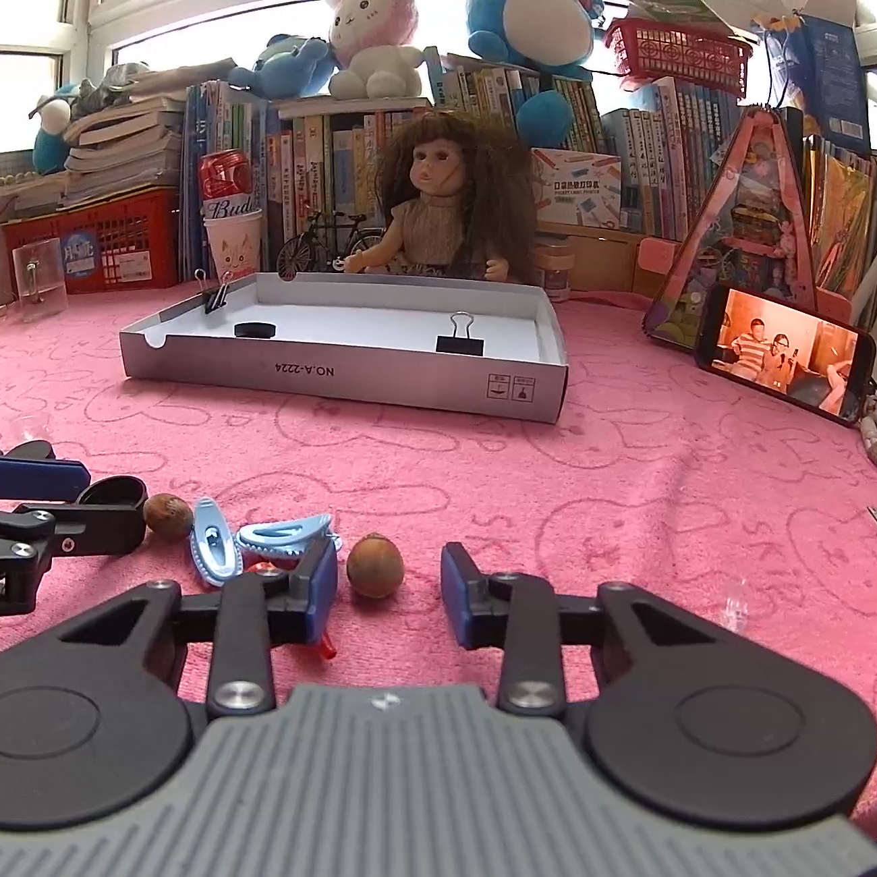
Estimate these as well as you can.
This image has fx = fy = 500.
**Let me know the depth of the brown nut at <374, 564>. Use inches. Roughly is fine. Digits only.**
6

